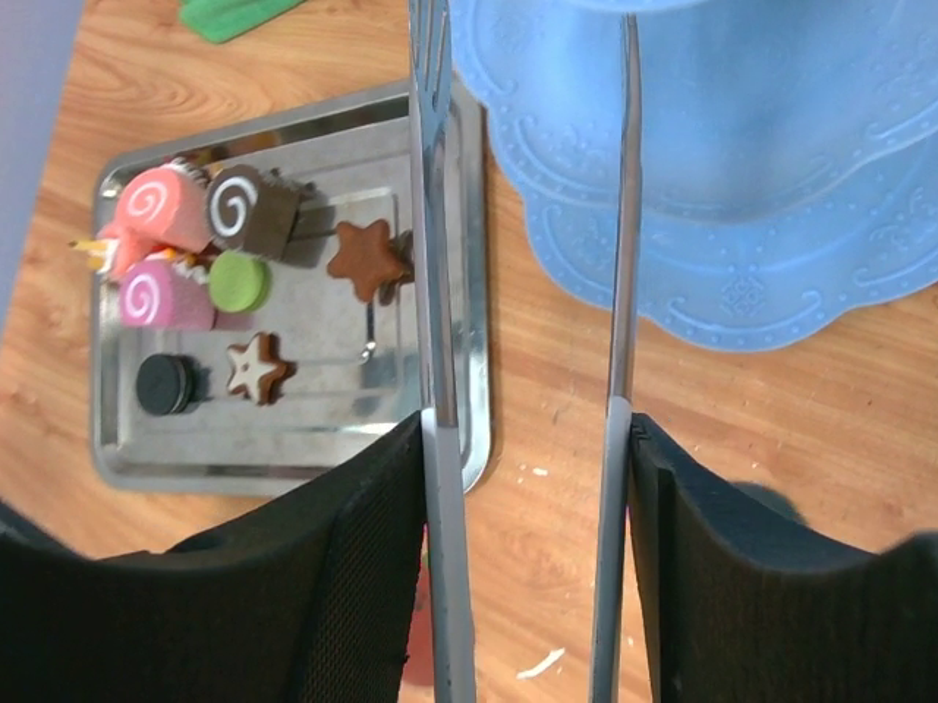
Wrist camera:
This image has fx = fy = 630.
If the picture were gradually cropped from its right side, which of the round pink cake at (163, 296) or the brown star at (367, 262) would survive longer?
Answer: the round pink cake
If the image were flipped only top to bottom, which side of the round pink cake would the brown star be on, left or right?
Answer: right
